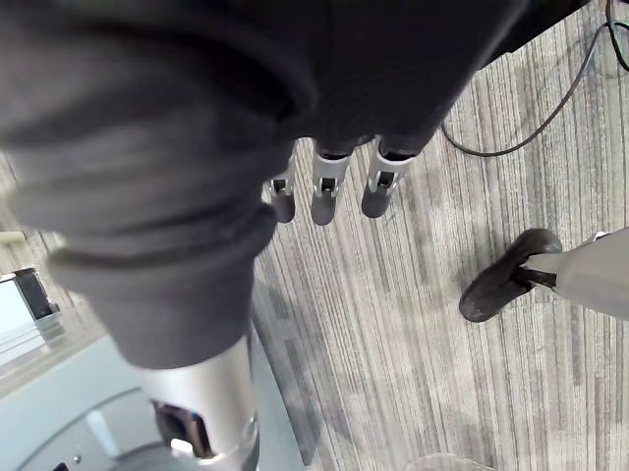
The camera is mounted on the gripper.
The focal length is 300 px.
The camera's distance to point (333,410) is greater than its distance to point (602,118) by 22 centimeters.
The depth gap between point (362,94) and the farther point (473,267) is 49 centimeters.
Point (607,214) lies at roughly 49 centimeters from the camera.
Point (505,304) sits 50 centimeters from the camera.
